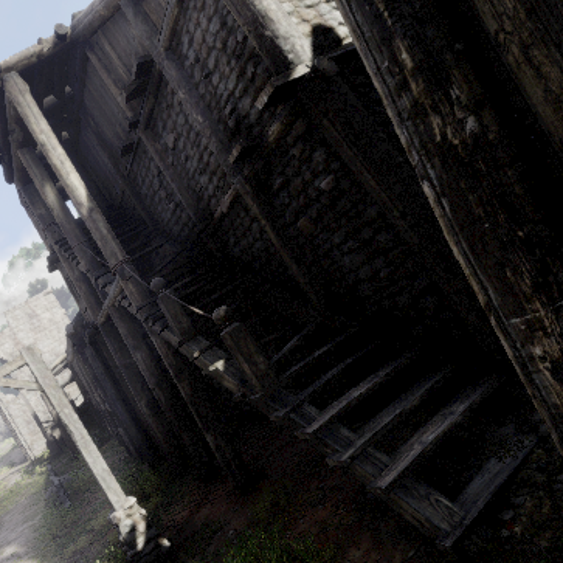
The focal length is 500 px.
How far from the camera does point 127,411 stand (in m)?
16.1

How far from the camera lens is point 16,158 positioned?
495 inches

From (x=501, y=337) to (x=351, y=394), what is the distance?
3894mm

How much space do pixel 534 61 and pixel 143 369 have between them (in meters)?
10.9

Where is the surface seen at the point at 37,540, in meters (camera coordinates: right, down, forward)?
(-7.89, 8.38, 14.80)

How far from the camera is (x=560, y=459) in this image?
5.26 meters

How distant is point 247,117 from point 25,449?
35005 mm

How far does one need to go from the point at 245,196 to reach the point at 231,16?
2.78m

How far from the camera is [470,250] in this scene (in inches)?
116

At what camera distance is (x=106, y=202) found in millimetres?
14754

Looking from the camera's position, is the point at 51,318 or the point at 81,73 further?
the point at 51,318

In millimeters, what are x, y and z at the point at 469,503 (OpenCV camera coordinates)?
(1809, 2218, 5312)

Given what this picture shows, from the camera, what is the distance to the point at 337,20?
7285 millimetres

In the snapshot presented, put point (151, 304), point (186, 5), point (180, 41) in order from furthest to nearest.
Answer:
point (151, 304)
point (180, 41)
point (186, 5)

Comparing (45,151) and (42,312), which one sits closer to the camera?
(45,151)

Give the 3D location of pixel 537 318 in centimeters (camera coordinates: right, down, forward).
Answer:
(130, 20, 286)

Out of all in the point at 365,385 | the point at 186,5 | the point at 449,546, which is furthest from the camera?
the point at 186,5

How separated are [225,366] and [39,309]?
114 feet

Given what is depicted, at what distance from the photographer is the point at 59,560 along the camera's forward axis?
39.0ft

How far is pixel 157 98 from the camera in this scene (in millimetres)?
10031

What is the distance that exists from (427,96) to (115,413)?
17.6 m

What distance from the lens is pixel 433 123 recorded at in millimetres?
2821
